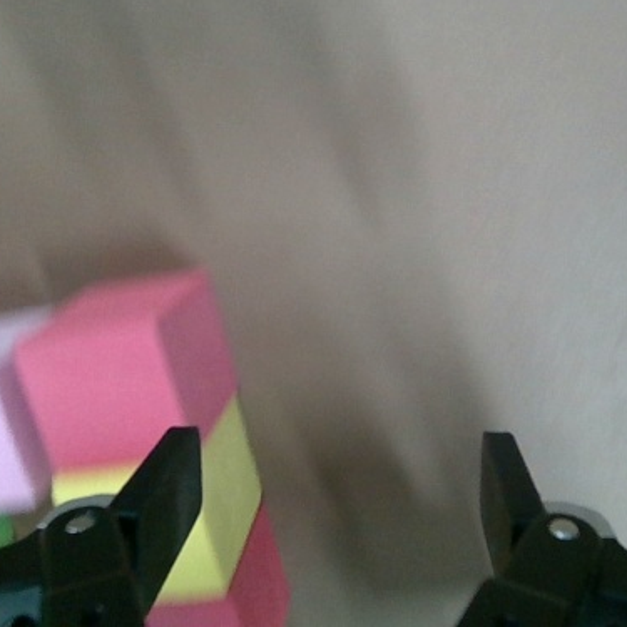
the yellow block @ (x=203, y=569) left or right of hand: left
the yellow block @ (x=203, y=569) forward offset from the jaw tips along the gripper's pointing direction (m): 0.093
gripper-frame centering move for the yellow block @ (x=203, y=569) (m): 0.063 left / 0.085 down
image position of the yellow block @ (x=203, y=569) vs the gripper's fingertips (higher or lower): lower
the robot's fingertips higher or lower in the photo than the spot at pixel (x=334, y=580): higher
